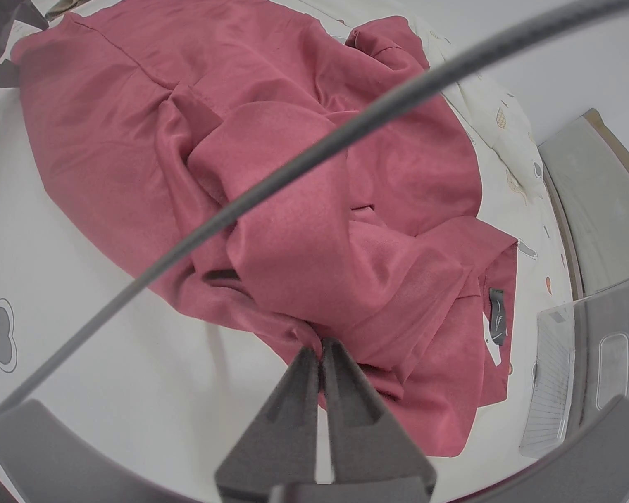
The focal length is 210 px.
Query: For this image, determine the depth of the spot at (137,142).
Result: 9.1 cm.
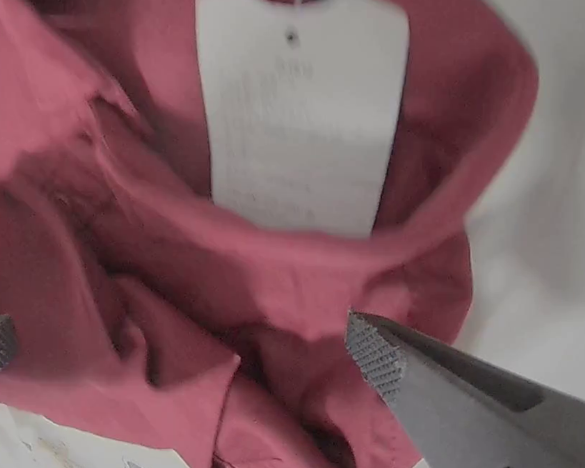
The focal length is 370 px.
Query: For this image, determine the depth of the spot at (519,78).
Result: 7.4 cm.
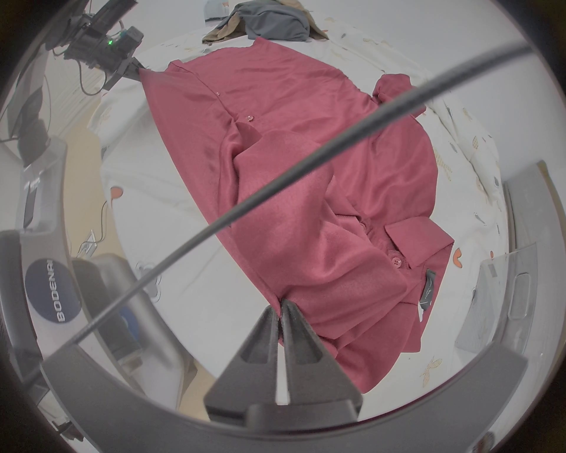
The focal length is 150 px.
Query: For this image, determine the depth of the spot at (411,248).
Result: 12.3 cm.
